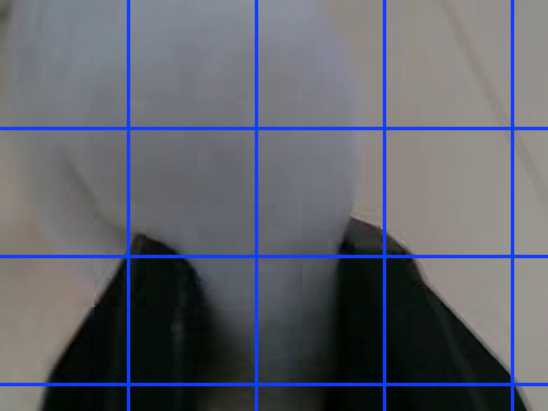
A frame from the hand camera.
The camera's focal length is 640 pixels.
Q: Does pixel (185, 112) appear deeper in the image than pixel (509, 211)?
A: No.
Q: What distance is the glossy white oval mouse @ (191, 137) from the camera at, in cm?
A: 7.0 cm.
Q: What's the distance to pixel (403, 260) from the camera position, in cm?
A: 7.3 cm.
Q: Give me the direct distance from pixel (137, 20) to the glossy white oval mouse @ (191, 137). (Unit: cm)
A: 1.5 cm.
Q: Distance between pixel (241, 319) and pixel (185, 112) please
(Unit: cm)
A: 2.4 cm.
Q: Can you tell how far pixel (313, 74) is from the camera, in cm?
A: 7.5 cm.
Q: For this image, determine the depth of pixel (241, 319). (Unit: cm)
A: 7.4 cm.
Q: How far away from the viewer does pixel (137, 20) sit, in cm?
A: 7.0 cm.
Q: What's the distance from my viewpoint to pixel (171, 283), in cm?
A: 6.7 cm.
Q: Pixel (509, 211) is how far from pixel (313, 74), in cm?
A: 12.7 cm.
